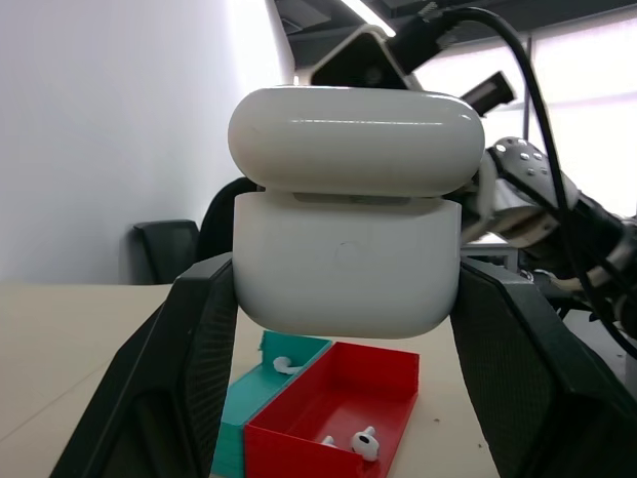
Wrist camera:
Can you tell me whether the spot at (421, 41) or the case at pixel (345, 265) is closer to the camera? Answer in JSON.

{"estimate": "case at pixel (345, 265)"}

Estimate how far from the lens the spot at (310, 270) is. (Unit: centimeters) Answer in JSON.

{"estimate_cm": 8.4}

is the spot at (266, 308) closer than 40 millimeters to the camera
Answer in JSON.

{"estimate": false}

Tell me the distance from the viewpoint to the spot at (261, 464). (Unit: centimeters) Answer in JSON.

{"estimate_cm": 24.1}

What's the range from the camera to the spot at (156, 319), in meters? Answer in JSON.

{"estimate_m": 0.068}

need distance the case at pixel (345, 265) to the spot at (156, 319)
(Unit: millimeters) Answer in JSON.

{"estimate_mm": 38}

